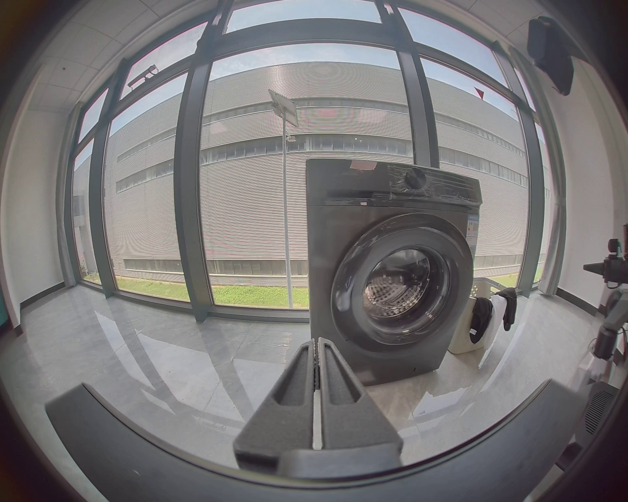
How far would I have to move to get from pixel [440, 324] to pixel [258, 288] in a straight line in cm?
~104.8 centimetres
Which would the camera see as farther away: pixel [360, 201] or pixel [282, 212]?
pixel [282, 212]
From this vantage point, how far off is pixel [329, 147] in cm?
~90.6 centimetres
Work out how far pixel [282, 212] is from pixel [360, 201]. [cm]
~66.9 centimetres
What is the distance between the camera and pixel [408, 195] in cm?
~40.5 centimetres
